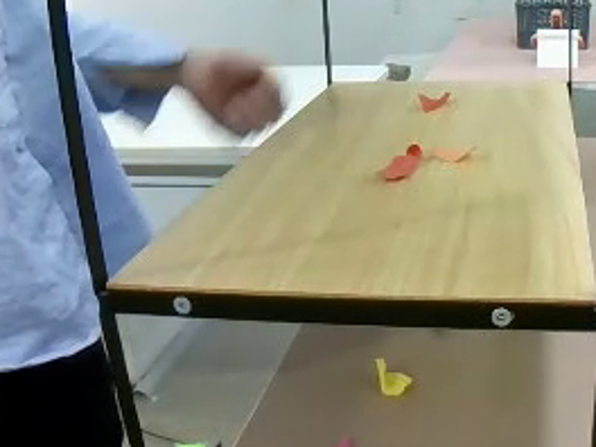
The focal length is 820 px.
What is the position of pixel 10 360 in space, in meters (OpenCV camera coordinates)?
(-0.217, 0.102, 0.583)

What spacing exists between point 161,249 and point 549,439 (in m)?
0.260

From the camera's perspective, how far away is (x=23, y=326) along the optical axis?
0.592 metres

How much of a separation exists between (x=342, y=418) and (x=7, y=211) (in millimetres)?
278

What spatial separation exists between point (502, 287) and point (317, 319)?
0.073m

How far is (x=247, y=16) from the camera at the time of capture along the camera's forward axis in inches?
119.67

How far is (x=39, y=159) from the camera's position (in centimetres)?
62.1

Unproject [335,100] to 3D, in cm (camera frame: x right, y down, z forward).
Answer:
(2.8, -9.5, 62.4)

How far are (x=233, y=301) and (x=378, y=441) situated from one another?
0.202 m

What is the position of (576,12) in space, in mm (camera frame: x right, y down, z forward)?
(753, -578, 2089)

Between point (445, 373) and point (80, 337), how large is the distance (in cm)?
29.3

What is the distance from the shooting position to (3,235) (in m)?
0.564

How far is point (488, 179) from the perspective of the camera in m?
0.422

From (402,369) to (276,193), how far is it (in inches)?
7.67

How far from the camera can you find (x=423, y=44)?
3569 millimetres

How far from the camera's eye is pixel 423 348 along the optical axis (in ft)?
1.915

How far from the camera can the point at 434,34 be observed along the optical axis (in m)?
3.540

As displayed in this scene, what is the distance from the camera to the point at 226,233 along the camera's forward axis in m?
0.382
